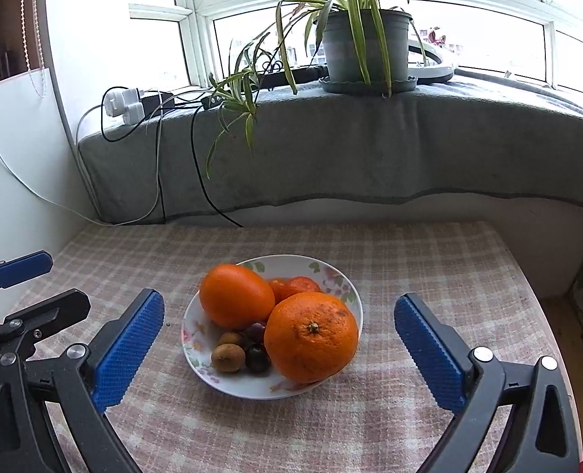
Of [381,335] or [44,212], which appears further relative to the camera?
[44,212]

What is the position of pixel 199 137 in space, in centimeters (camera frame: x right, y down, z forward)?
(-14.4, -15.4, 40.4)

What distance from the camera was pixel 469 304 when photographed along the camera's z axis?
26.5 centimetres

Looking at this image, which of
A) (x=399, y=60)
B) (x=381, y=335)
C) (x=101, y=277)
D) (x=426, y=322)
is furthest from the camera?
(x=101, y=277)

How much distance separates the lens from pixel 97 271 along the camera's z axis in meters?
0.398

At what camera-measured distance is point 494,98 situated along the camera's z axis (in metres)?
0.289

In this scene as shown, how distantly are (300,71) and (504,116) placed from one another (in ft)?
1.164

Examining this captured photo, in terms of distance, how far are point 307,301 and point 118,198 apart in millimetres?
509

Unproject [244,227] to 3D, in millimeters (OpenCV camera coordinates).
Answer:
(-80, -16, 470)

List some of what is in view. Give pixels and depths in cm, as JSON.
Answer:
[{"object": "bench", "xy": [433, 263], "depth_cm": 33.1}, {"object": "potted plant", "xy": [366, 46], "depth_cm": 27.5}, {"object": "bumpy orange", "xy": [311, 338], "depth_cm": 18.5}, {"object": "smooth orange", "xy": [237, 295], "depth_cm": 25.3}, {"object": "grey cloth", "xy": [366, 145], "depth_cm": 35.1}]

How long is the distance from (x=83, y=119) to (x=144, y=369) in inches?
21.89

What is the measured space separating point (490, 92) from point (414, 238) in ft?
0.929

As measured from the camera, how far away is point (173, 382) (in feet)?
0.775

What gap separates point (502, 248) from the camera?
1.040ft

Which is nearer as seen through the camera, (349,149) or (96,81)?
(349,149)

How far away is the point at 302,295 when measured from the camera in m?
0.216

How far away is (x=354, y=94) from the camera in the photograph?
1.081 ft

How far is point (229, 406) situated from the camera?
0.703 ft
